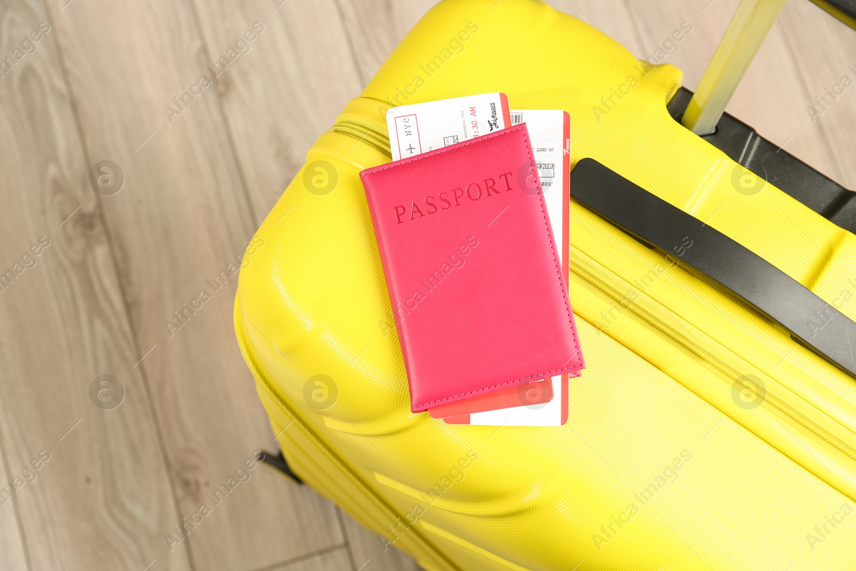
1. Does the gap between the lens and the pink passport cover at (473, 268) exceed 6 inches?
yes
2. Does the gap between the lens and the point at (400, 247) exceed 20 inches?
no
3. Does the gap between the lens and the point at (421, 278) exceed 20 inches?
no
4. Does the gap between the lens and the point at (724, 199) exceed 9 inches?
yes
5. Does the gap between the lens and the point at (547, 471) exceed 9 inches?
yes
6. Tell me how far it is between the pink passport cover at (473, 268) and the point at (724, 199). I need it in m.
approx 0.154 meters
